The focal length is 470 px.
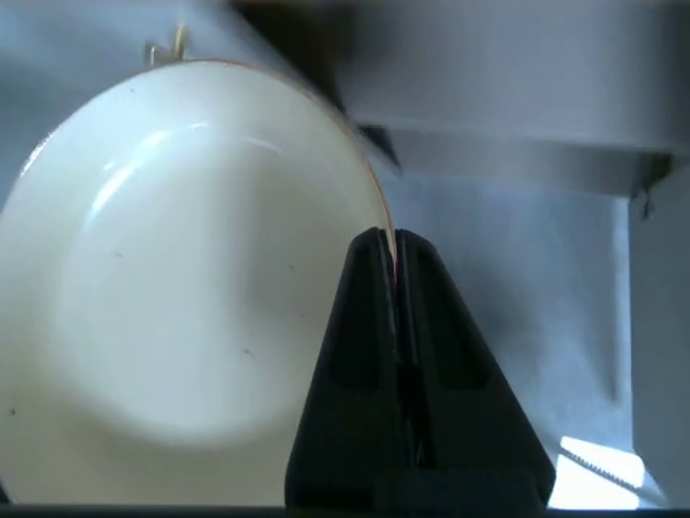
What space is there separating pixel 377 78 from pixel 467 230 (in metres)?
0.447

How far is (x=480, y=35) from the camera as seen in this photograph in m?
0.537

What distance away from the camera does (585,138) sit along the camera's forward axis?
494 millimetres

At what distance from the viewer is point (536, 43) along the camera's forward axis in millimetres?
517

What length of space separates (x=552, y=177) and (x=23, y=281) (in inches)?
29.71

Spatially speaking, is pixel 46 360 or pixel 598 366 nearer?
pixel 46 360

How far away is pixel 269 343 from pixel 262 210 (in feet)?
0.149

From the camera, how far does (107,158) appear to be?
172 mm

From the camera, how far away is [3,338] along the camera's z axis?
0.158 metres

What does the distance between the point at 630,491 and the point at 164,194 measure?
0.992m

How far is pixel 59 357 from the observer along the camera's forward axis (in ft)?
0.544

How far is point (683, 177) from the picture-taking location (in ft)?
1.506

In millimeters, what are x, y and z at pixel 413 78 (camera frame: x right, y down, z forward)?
(83, -217, 561)

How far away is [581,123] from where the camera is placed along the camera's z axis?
49.7 cm

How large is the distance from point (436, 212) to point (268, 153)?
2.709ft

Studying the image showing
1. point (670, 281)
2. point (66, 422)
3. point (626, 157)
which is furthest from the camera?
point (626, 157)

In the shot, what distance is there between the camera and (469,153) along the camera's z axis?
800mm

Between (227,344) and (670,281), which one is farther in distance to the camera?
(670,281)

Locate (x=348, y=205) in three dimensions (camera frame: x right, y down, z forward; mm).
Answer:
(1, -17, 147)

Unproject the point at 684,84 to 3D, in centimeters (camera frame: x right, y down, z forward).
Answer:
(34.4, -17.7, 46.2)

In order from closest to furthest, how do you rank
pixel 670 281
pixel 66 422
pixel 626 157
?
pixel 66 422 < pixel 670 281 < pixel 626 157

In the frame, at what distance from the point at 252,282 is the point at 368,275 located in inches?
2.77

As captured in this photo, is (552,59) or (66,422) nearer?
(66,422)
